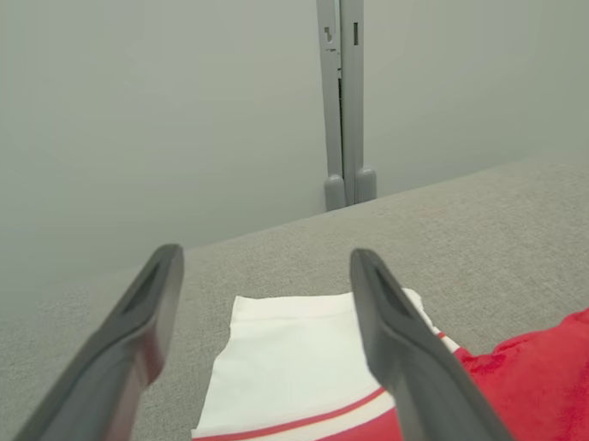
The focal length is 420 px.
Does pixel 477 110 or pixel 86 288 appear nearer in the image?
pixel 86 288

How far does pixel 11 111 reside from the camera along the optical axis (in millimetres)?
602

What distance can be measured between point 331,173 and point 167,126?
1.088 feet

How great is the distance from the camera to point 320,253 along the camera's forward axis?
15.16 inches

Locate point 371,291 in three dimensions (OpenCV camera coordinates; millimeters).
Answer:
(17, 15, 92)

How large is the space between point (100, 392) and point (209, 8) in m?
0.69

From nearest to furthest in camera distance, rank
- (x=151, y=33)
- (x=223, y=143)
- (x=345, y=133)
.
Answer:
1. (x=151, y=33)
2. (x=223, y=143)
3. (x=345, y=133)

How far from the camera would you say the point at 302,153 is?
80.5 centimetres

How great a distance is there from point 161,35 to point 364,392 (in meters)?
0.60

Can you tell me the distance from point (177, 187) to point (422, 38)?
0.51 meters

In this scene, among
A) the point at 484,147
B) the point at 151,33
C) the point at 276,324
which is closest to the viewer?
the point at 276,324

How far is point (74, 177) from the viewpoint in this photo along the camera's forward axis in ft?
2.21

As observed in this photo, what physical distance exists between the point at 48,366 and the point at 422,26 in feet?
2.54

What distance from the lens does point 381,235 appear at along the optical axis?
1.326 feet

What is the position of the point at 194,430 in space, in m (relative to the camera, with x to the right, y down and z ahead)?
(-0.058, 0.124, 0.235)

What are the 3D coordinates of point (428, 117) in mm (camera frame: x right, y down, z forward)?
(260, -201, 857)

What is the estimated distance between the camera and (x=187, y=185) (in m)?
0.75

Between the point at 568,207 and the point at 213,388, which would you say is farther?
the point at 568,207

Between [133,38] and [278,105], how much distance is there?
10.20 inches

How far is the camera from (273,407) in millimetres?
244

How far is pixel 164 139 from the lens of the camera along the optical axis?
70.2cm

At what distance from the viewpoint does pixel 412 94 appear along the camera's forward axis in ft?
2.70

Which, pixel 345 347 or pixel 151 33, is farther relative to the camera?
pixel 151 33
